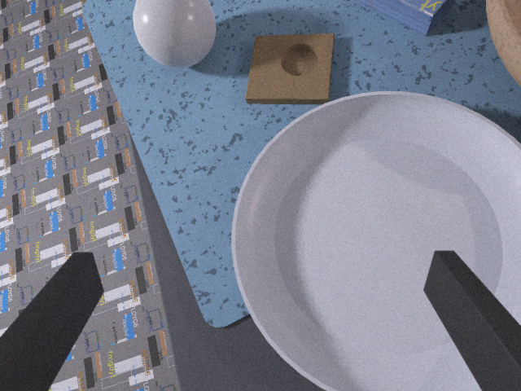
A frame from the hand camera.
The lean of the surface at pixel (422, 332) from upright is 90 deg.
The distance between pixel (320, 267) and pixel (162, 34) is 20.8 cm.
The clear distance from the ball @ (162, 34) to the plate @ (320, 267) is 10.0 cm.
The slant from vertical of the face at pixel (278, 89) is 90 deg.
